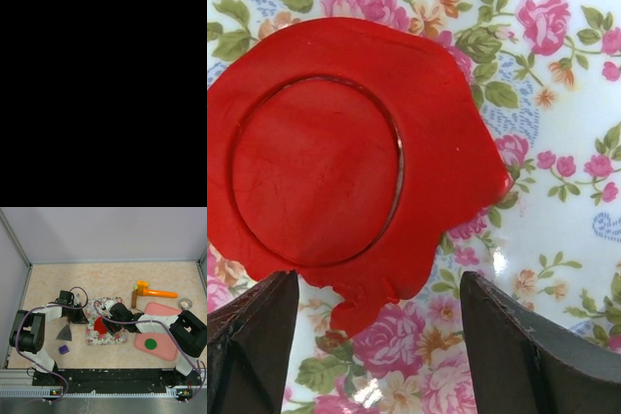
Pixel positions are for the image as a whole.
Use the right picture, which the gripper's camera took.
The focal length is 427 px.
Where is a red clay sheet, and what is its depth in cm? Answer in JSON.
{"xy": [452, 171], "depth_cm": 14.9}
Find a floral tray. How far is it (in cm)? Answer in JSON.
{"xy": [600, 131], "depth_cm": 14.7}
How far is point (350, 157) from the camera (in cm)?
14.9
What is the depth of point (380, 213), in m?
0.152
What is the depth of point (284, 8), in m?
0.149
